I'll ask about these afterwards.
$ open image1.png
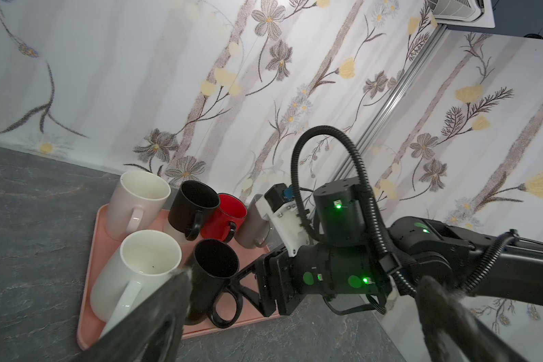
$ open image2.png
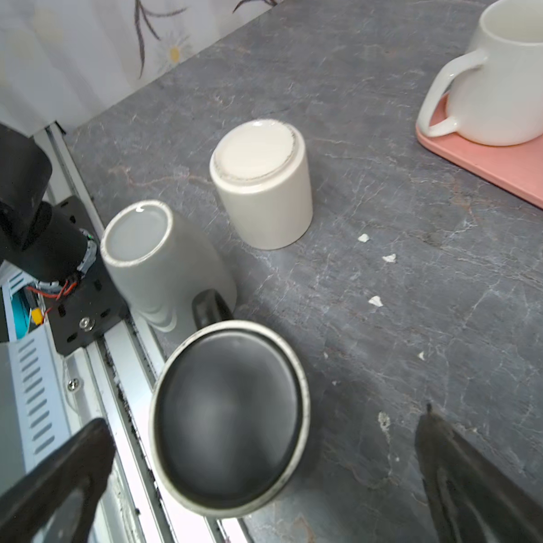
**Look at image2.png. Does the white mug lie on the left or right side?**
right

